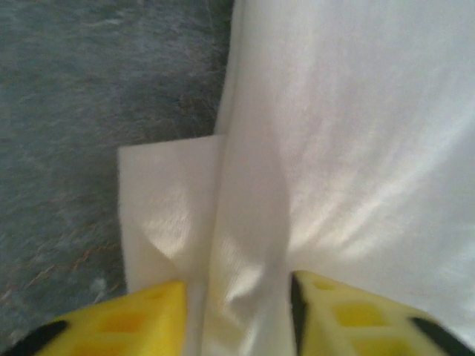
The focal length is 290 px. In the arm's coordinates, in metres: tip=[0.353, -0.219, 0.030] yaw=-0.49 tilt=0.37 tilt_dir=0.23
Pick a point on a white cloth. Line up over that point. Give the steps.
White cloth: at (346, 185)
Spot straight below the gripper: (231, 275)
Gap right in the image ≈ 0.047 m
Gap up in the image ≈ 0.027 m
Image right, in the arm's axes = (cos(yaw), sin(yaw)) = (cos(-0.49), sin(-0.49)) = (0.882, -0.471)
Image up, in the arm's axes = (-sin(yaw), cos(yaw)) = (0.471, 0.882)
Move = gap right × image right + gap up × image up = 0.047 × (0.882, -0.471) + 0.027 × (0.471, 0.882) = (0.054, 0.002) m
Target = tip + move = (0.353, -0.219) + (0.054, 0.002) = (0.407, -0.217) m
Distance to move = √(0.054² + 0.002²) = 0.054 m
Lined up before moving (within 0.02 m)? 0.054 ≥ 0.02, so no
